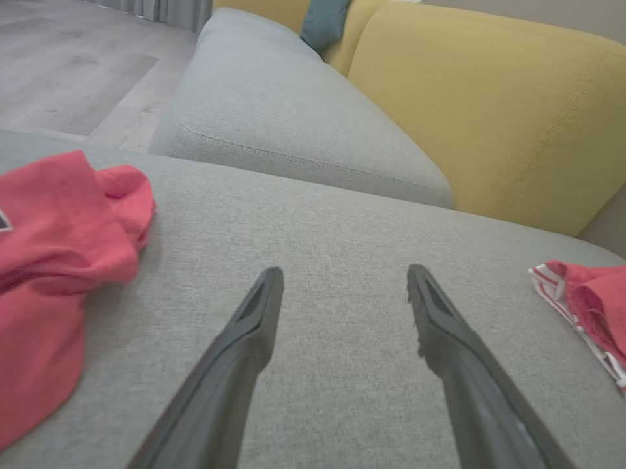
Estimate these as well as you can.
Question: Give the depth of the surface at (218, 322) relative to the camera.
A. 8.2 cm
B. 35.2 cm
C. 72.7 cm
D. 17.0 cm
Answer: D. 17.0 cm

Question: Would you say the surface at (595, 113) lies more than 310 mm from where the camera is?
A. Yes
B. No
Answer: A. Yes

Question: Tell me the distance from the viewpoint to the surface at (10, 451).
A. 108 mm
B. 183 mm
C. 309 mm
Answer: A. 108 mm

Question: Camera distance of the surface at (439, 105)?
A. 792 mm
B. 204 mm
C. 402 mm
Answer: A. 792 mm

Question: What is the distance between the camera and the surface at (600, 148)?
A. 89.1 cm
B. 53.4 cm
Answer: B. 53.4 cm

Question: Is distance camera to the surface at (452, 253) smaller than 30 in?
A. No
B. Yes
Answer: B. Yes

